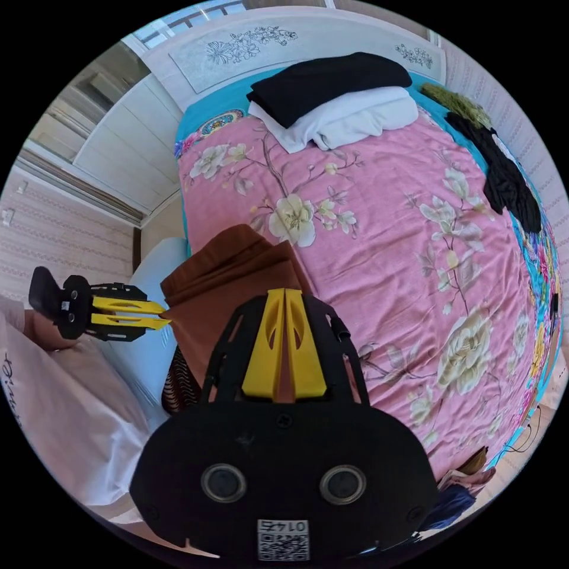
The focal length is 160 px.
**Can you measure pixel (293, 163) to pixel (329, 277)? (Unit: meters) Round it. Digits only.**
0.21

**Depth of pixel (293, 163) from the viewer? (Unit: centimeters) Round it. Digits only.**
24

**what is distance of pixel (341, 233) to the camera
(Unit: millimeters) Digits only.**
221

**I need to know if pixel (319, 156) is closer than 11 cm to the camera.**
Nope

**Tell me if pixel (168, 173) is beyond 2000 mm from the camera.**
Nope

